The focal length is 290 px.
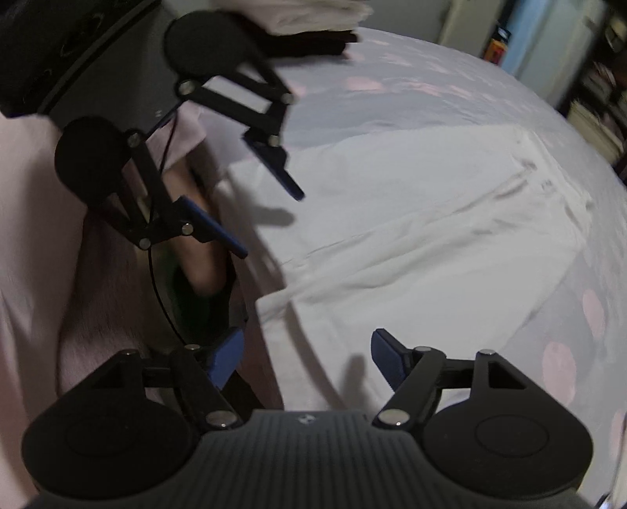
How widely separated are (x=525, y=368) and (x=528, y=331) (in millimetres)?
38

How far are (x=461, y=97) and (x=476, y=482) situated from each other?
70.8 cm

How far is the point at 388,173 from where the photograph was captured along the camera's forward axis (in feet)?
0.873

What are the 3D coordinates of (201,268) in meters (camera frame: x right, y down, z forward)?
(-0.126, 0.006, 0.330)

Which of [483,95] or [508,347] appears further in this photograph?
[483,95]

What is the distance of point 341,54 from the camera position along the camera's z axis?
0.505 m

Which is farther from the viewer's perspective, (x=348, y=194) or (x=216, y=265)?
(x=216, y=265)

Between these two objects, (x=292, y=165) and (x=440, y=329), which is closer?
(x=440, y=329)

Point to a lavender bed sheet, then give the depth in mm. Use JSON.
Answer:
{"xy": [431, 102], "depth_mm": 444}

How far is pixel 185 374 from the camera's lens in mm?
74

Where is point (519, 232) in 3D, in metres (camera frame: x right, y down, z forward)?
(0.256, -0.038, 0.290)

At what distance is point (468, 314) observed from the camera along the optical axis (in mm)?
216

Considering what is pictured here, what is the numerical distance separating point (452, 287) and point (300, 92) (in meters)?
0.332

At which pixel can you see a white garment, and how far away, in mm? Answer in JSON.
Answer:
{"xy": [412, 219], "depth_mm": 249}

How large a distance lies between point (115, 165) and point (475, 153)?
0.420 m

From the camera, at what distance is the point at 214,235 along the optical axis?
16.5 centimetres

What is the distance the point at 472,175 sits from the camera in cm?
31.3

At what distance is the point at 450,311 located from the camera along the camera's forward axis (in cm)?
21.5

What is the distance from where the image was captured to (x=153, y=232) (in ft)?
0.470
